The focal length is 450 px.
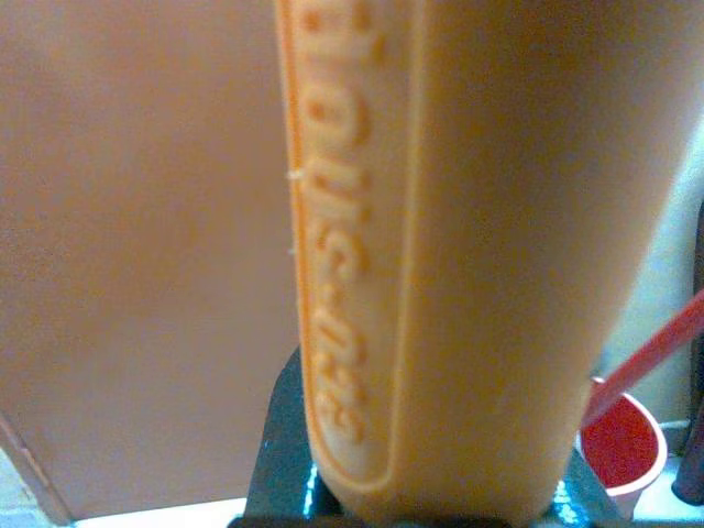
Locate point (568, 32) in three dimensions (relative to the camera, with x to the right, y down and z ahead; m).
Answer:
(0.018, -0.019, 0.038)

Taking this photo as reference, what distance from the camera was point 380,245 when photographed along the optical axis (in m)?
0.05

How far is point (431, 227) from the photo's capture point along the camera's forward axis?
0.157ft

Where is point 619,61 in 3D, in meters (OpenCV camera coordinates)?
(0.023, -0.018, 0.039)

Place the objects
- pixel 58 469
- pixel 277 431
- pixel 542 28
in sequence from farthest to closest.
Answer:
pixel 58 469 > pixel 277 431 > pixel 542 28

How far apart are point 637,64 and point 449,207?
20mm

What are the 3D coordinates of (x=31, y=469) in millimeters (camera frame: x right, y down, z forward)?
(-596, 379, 821)

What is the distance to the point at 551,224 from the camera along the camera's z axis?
0.04 m

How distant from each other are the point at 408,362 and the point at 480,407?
10 millimetres

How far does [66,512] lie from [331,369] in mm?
1093

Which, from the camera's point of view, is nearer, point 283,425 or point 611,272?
point 611,272

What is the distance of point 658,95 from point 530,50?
0.043ft

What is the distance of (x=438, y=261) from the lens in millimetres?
49

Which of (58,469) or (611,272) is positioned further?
(58,469)

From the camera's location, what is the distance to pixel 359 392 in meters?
0.06

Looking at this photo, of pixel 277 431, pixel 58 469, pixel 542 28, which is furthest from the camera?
pixel 58 469

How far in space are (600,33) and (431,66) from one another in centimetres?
1.4

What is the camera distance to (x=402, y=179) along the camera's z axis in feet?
0.16

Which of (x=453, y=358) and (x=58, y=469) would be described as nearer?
(x=453, y=358)

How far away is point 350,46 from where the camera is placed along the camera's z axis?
4.6 cm

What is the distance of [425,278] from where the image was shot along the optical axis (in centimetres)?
5.0

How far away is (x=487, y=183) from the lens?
4.4 centimetres

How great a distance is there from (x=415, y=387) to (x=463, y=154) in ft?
0.09
